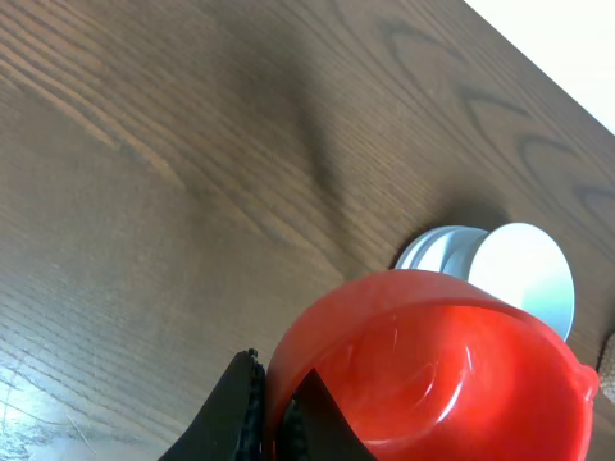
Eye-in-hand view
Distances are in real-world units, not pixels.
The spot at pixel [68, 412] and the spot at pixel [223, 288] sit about 14.1 cm from each other.
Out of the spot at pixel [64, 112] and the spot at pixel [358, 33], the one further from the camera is the spot at pixel [358, 33].
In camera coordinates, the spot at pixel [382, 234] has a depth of 40.4 cm.
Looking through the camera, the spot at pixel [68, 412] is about 27.9 cm away.
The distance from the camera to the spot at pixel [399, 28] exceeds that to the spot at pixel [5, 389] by 17.5 cm.
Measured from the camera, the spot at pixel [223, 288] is 33.4 cm away.
